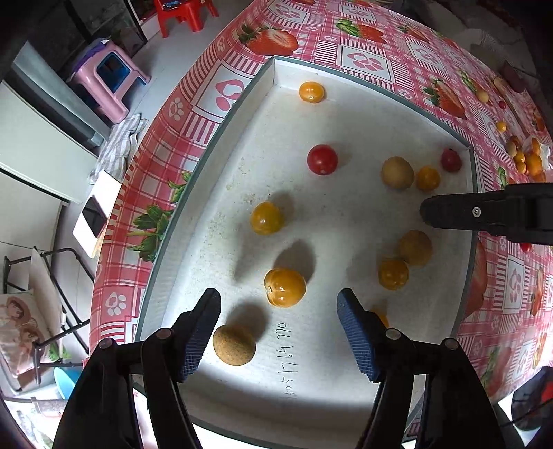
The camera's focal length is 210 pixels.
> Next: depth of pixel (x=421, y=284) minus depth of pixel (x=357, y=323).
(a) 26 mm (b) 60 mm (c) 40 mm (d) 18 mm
(b)
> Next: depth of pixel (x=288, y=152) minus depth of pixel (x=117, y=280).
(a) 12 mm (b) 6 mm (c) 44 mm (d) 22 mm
(c)
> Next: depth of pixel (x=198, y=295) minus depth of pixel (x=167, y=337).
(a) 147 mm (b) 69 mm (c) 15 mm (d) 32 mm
(b)
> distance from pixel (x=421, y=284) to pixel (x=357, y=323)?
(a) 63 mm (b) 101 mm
(b)
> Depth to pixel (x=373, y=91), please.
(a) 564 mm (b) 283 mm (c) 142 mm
(c)
